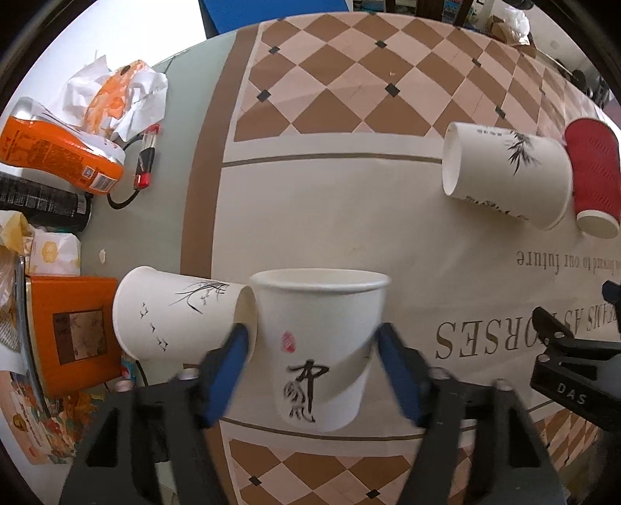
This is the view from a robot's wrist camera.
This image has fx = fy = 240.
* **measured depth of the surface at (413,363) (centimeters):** 7.8
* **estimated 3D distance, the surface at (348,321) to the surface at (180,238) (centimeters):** 16.8
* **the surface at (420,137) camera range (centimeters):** 16.3
